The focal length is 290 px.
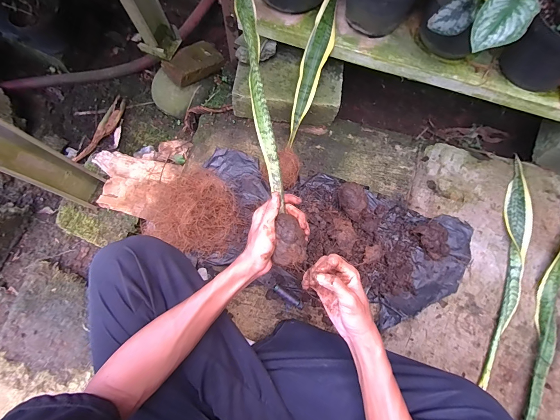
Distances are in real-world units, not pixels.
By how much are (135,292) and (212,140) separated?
442 millimetres

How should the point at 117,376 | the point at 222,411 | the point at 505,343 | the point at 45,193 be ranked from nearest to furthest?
1. the point at 117,376
2. the point at 222,411
3. the point at 505,343
4. the point at 45,193

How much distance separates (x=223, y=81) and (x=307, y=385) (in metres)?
0.76

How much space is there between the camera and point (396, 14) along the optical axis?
23.31 inches

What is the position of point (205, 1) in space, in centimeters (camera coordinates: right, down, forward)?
(-23.3, -65.2, 88.9)

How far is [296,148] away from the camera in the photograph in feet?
2.40

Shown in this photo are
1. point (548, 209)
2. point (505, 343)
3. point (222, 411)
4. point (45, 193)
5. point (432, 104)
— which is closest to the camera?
point (222, 411)

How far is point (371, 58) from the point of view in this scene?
2.090 ft

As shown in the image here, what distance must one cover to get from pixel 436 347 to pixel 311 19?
75.9 cm

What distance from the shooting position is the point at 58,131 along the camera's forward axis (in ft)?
2.74

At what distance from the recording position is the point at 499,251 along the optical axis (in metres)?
0.67

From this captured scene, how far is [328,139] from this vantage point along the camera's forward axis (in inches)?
29.29

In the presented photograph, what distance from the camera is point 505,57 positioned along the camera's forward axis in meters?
0.61

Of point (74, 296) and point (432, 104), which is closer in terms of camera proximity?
point (74, 296)

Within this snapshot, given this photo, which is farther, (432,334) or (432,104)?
(432,104)

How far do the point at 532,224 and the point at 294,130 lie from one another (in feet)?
1.94

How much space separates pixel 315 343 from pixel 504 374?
1.316 feet

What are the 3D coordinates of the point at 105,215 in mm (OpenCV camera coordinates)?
(-419, 12, 688)

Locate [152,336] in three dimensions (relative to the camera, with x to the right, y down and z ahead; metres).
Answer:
(-0.170, 0.169, 0.389)

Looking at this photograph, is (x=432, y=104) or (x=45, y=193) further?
(x=432, y=104)

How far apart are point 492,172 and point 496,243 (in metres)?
0.18

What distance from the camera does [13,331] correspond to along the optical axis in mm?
649

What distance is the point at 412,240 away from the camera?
0.67m
